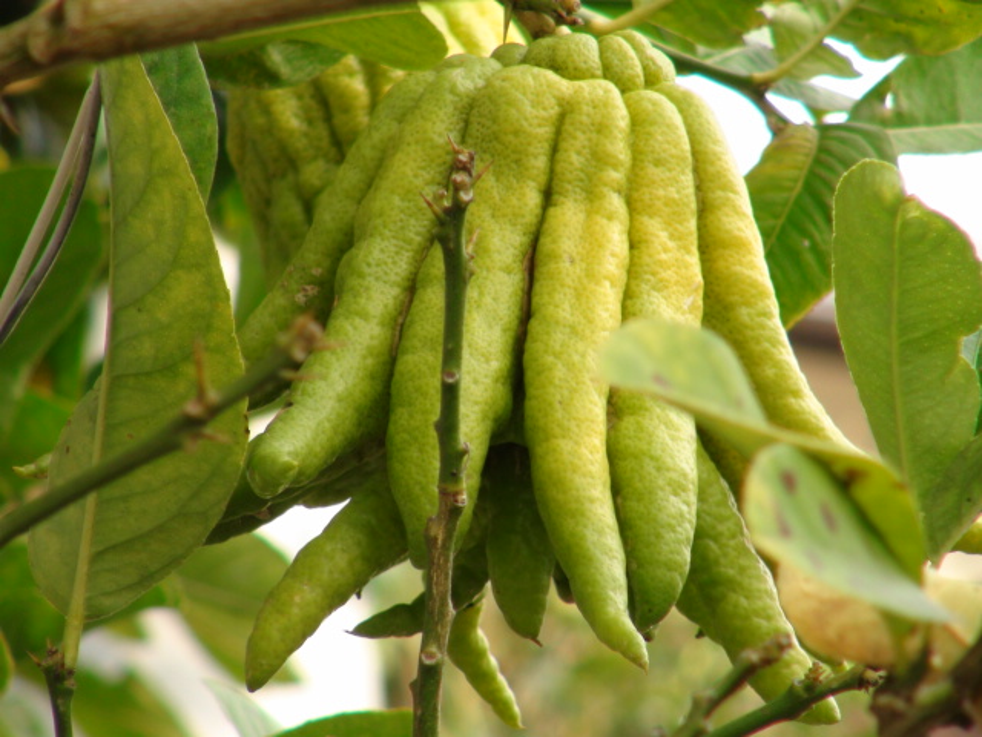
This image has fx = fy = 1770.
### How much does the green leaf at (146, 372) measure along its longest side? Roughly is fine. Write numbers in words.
thirteen centimetres

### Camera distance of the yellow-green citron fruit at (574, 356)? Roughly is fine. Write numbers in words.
forty centimetres

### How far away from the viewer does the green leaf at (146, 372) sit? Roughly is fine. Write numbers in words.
forty-one centimetres

